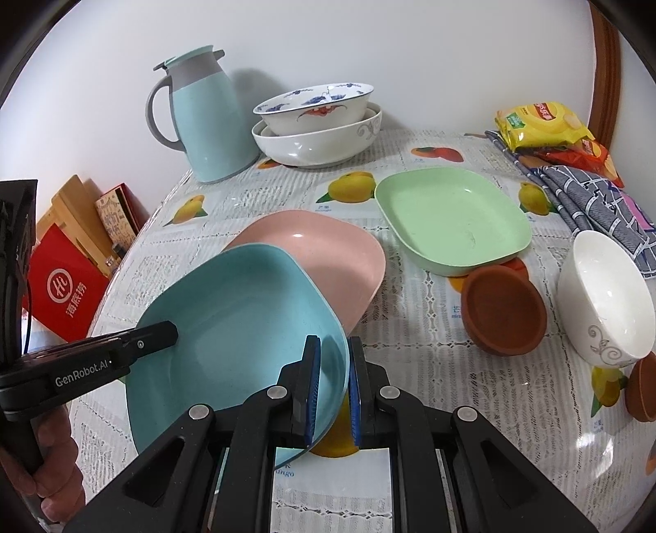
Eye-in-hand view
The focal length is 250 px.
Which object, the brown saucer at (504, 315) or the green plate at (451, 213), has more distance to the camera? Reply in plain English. Of the two, the brown saucer at (504, 315) and the green plate at (451, 213), the farther is the green plate.
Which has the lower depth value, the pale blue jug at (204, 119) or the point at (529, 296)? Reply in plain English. Weighing the pale blue jug at (204, 119) against the point at (529, 296) for camera distance, the nearer is the point at (529, 296).
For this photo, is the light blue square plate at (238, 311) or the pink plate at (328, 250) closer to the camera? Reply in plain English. From the camera's viewpoint, the closer of the light blue square plate at (238, 311) and the pink plate at (328, 250) is the light blue square plate.
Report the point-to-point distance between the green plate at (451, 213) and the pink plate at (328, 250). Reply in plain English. As the crow flies, the green plate at (451, 213) to the pink plate at (328, 250) is 0.140 metres.
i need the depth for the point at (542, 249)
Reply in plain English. Looking through the camera, the point at (542, 249) is about 0.198 metres away.
